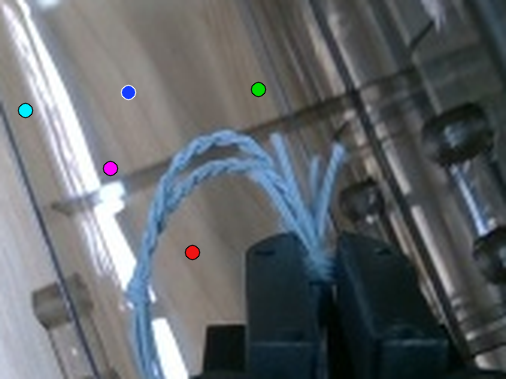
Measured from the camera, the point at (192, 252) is 8.2 in away.
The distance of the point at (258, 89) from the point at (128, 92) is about 1.7 in.
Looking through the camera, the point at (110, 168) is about 8.3 in away.
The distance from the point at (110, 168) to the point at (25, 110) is 1.3 in.
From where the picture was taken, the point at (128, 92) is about 8.5 in away.
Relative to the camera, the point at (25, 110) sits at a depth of 8.3 in.
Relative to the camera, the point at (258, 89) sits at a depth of 8.7 in.
